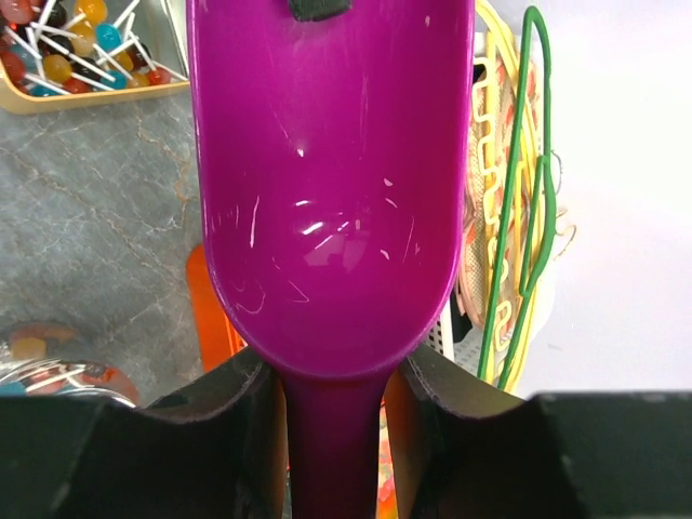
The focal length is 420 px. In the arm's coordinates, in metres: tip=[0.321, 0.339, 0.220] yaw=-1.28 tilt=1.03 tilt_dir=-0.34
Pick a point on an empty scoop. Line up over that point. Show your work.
Empty scoop: pixel (331, 196)
Spot straight below the gripper: (134, 270)
Offset right in the picture ≈ -0.031 m, after correcting for the viewing angle (in raw pixels, the point is right of the landing spot)
Offset up in the picture ≈ 0.040 m
Picture right, in the arm's axes = (cos(yaw), sin(yaw)) = (cos(-1.28), sin(-1.28)) = (0.287, -0.958)
Picture up, in the arm's axes = (-sin(yaw), cos(yaw)) = (0.958, 0.287)
Move = offset right · picture right + offset up · picture up = -0.031 · (0.287, -0.958) + 0.040 · (0.958, 0.287) = (0.029, 0.041) m
New position = tip + move = (0.321, 0.339) + (0.029, 0.041) = (0.350, 0.380) m
Length of the move = √(0.029² + 0.041²) = 0.050 m
Lined up before moving (within 0.02 m)? 0.050 ≥ 0.02, so no
